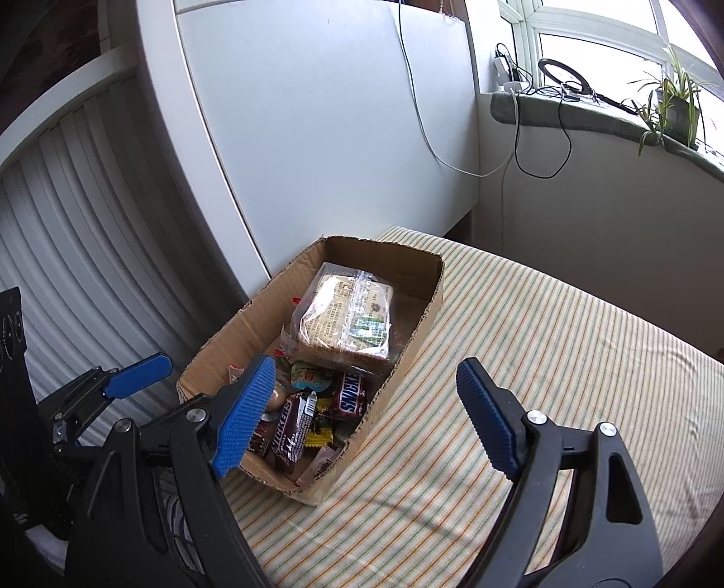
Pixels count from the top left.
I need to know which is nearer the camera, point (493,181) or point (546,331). Point (546,331)
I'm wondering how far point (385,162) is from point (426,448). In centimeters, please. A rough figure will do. 39 centimeters
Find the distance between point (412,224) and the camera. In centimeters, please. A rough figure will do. 53 centimeters
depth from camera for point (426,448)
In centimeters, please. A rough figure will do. 19 centimeters
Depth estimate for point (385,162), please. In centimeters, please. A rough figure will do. 41 centimeters
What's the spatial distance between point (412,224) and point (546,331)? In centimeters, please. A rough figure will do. 34 centimeters
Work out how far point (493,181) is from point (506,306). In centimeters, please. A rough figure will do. 49 centimeters
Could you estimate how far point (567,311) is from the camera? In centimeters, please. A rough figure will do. 26 centimeters
